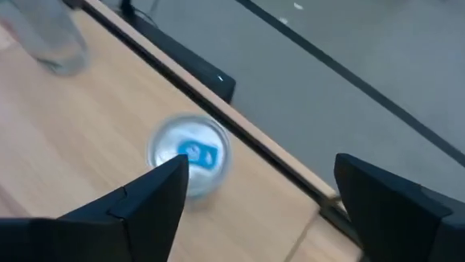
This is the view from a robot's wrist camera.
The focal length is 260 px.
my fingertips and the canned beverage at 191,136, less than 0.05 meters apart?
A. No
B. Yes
A
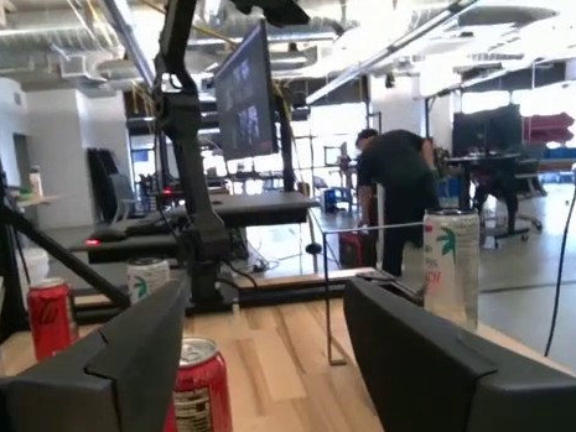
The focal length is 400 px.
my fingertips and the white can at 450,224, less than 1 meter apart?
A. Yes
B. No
A
